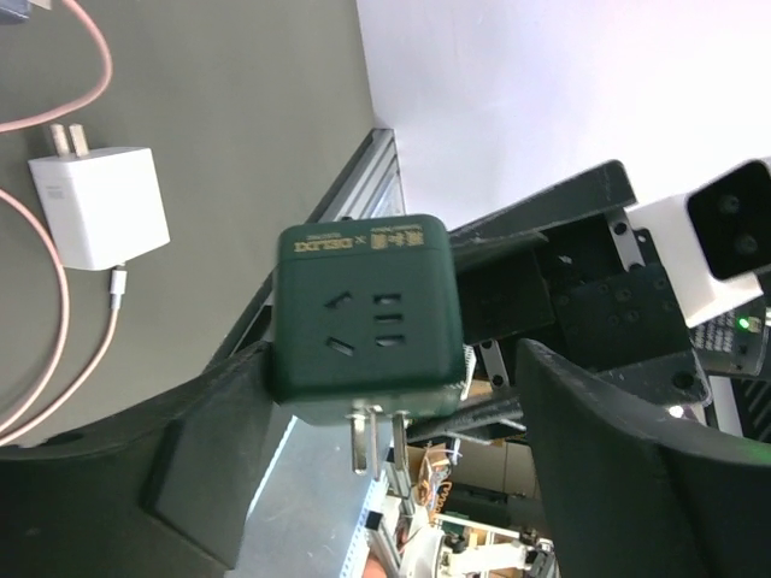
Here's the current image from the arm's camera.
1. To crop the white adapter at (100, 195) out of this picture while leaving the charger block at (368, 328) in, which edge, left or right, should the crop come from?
left
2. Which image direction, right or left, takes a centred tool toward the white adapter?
left
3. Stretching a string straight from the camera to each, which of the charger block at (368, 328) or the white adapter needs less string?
the charger block
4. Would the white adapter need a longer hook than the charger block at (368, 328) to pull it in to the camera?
yes
